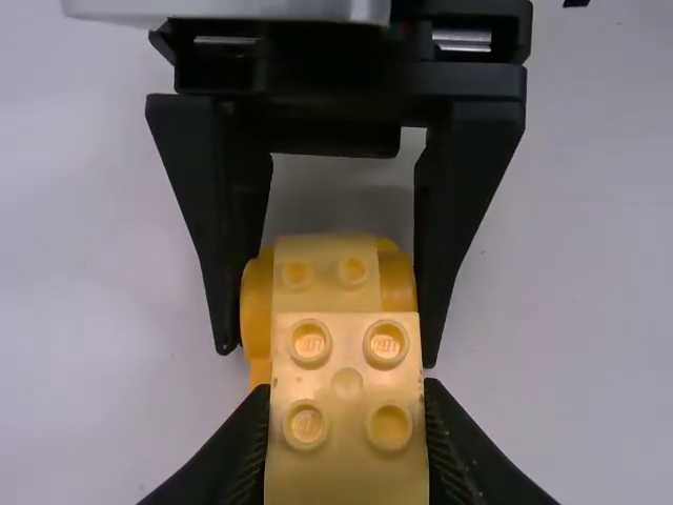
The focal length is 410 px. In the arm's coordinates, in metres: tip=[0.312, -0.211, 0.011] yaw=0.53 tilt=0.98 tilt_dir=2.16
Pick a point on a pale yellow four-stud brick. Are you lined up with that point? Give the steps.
Pale yellow four-stud brick: pixel (348, 442)
Going straight down, the gripper lands at: (347, 405)
Error right in the image ≈ 0.001 m
Error up in the image ≈ -0.009 m
Image right, in the arm's axes = (cos(yaw), sin(yaw)) = (cos(0.53), sin(0.53)) = (0.863, 0.506)
Image up, in the arm's axes = (-sin(yaw), cos(yaw)) = (-0.506, 0.863)
Move = error right * image right + error up * image up = 0.001 * (0.863, 0.506) + (-0.009) * (-0.506, 0.863) = (0.005, -0.007) m
Goal = tip + move = (0.312, -0.211) + (0.005, -0.007) = (0.317, -0.218) m
Distance to move = sqrt(0.005^2 + (-0.007)^2) = 0.009 m
Lined up (within 0.02 m)? 0.009 < 0.02, so yes
